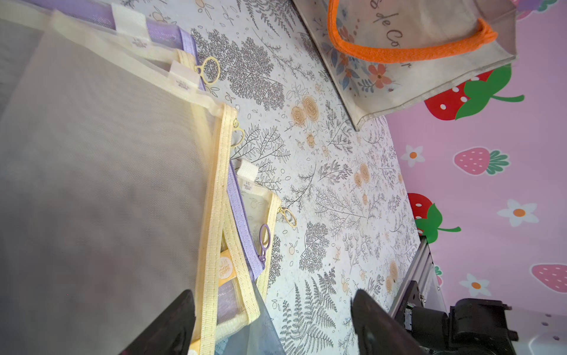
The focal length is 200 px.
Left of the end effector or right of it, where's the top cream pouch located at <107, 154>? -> left
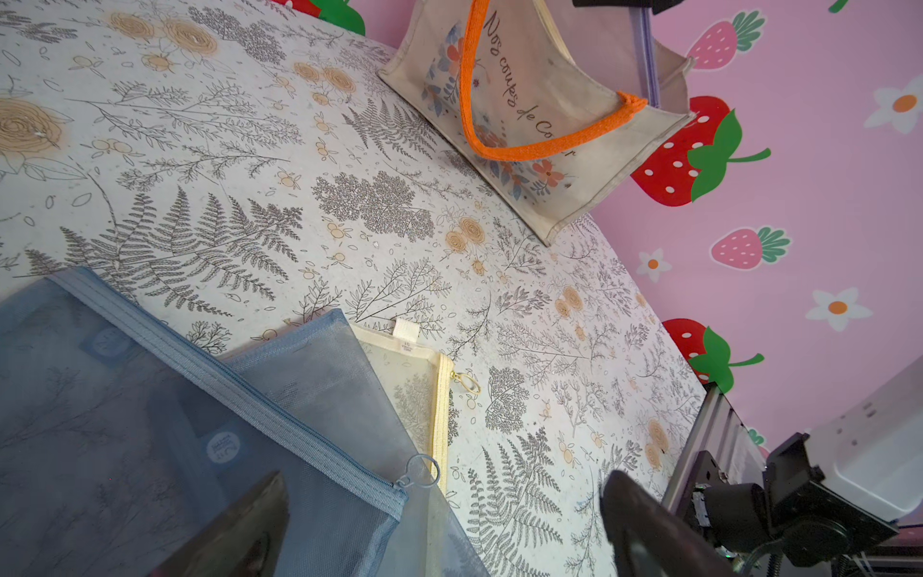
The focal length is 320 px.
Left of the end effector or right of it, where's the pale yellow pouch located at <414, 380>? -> left
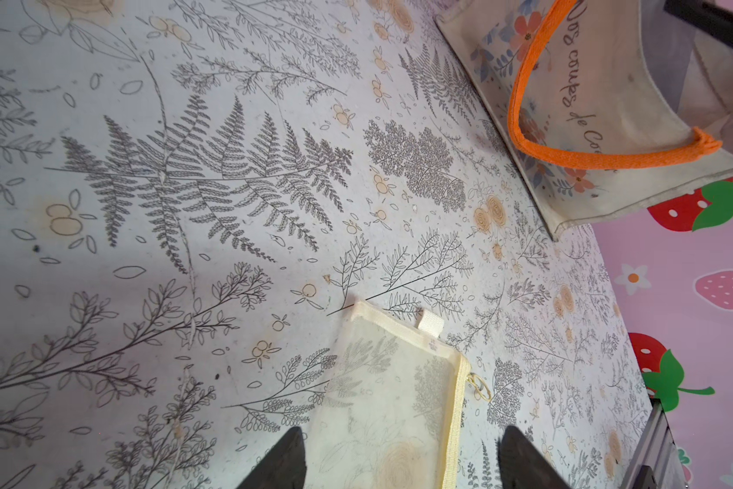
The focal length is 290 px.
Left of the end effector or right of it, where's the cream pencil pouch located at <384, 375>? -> left
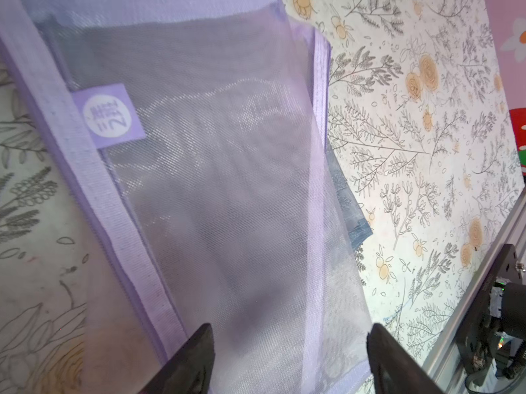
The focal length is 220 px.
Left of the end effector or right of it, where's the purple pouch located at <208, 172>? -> left
